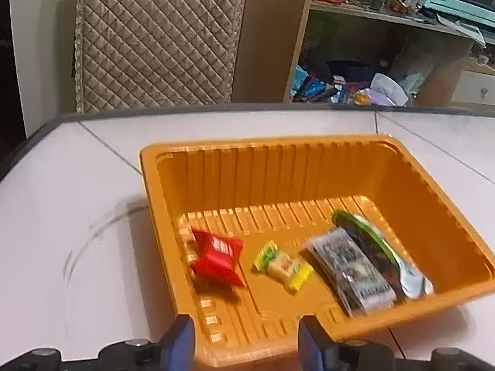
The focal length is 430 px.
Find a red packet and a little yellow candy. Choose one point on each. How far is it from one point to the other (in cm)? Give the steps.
Red packet: at (216, 256), depth ≈ 32.8 cm
Little yellow candy: at (284, 266), depth ≈ 36.0 cm
Gap across the image ≈ 5.6 cm
Depth gap = 36.0 - 32.8 = 3.2 cm
Distance = √(gap across the image² + depth gap²) = √(5.6² + 3.2²) = 6.4 cm
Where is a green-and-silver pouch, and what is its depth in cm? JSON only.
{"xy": [379, 248], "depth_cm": 37.1}
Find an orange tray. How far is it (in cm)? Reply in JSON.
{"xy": [373, 151], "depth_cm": 43.9}
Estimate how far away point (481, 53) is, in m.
1.20
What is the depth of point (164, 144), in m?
0.37
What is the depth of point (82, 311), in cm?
31.2
